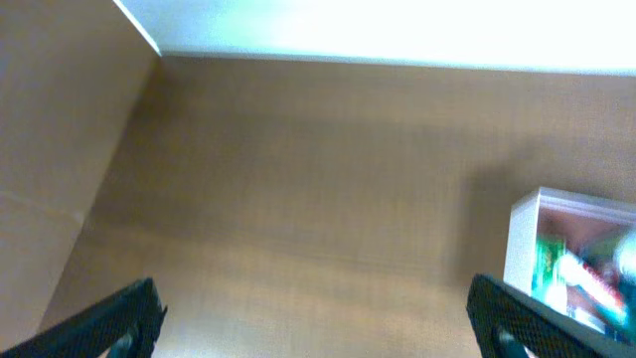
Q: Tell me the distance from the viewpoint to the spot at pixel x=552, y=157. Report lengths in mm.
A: 529 millimetres.
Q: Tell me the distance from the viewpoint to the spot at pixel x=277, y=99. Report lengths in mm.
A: 662 millimetres.
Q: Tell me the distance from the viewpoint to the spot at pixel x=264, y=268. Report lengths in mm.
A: 540 millimetres.
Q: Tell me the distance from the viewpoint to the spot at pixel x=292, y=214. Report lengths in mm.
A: 567 millimetres.
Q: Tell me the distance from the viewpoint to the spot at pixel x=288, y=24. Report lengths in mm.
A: 623 millimetres.
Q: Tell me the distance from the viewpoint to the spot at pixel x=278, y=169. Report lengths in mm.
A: 603 millimetres.
